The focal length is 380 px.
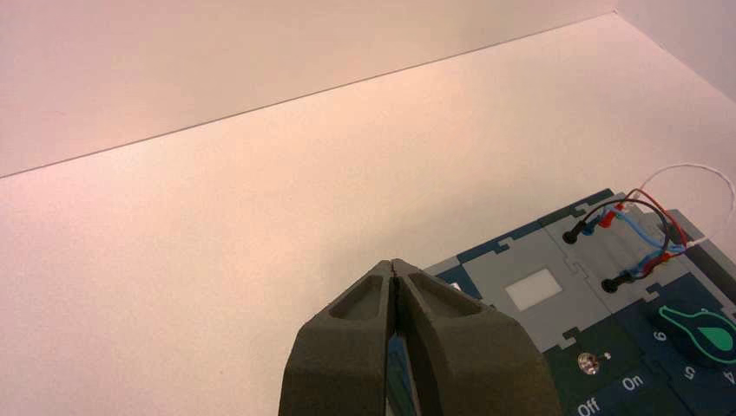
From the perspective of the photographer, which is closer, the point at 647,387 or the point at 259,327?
the point at 647,387

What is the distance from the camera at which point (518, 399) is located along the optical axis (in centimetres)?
6.9

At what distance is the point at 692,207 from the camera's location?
498mm

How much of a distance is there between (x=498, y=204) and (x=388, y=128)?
0.638ft

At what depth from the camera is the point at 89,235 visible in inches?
18.20

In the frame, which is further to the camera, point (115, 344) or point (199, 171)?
point (199, 171)

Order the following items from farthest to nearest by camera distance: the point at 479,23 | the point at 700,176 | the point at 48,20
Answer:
the point at 479,23, the point at 700,176, the point at 48,20

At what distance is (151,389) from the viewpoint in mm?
374

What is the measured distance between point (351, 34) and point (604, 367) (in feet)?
1.65

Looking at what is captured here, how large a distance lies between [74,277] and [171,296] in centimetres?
12.2

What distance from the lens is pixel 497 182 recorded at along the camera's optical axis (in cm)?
51.4

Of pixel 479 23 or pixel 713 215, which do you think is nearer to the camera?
pixel 713 215

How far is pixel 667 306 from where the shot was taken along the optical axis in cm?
33.8

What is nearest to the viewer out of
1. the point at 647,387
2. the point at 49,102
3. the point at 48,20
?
the point at 647,387

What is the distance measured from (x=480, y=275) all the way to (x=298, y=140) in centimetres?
32.6

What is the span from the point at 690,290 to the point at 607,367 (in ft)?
0.40

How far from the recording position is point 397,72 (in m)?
0.63

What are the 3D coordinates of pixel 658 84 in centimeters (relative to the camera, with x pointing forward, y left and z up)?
(62.5, -49.0, 21.1)

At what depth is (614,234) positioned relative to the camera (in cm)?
37.7

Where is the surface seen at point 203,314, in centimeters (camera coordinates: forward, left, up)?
(41.4, 18.1, -11.6)

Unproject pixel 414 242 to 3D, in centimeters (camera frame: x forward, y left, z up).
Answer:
(46.5, -5.9, -4.0)

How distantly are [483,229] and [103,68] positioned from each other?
505 mm

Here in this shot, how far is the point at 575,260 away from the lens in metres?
0.36
